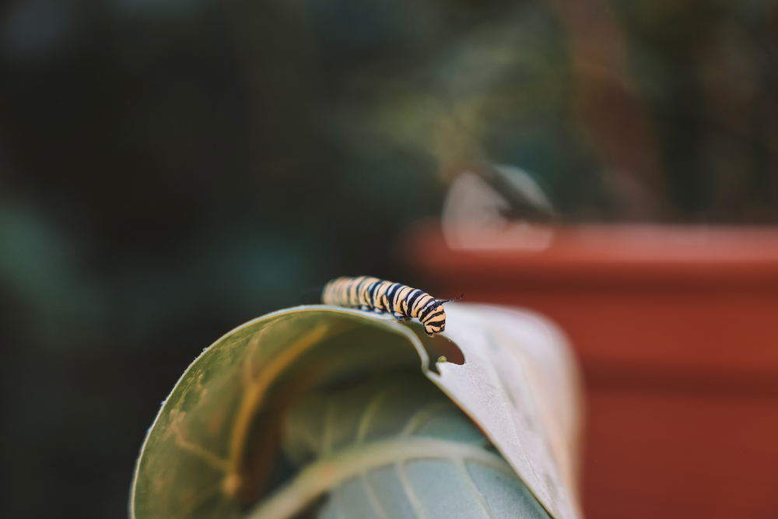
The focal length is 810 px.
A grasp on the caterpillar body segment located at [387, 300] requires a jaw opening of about 0.7 cm.
